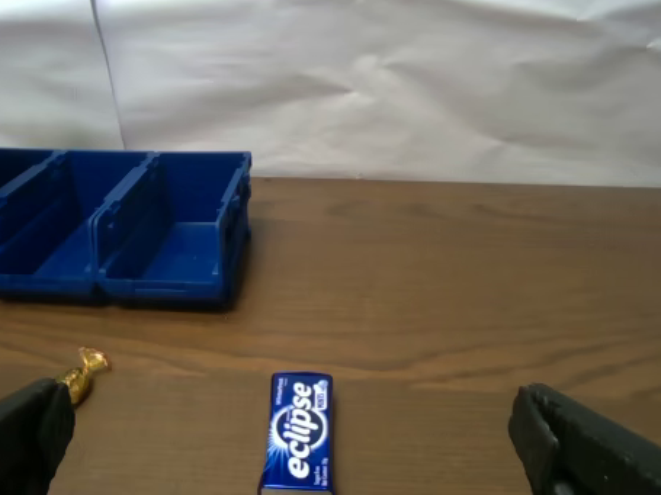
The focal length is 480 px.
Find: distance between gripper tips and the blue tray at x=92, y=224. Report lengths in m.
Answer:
0.309m
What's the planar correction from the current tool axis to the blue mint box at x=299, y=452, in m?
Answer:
Right 0.001m; down 0.145m
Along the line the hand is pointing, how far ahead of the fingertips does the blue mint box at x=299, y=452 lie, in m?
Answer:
0.094m
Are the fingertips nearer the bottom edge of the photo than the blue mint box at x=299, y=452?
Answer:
No
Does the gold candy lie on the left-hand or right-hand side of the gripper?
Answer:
Left
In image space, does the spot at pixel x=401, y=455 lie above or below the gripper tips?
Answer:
Below
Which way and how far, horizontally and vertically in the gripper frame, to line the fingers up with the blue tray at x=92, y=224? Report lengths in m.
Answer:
Left 0.160m; down 0.089m
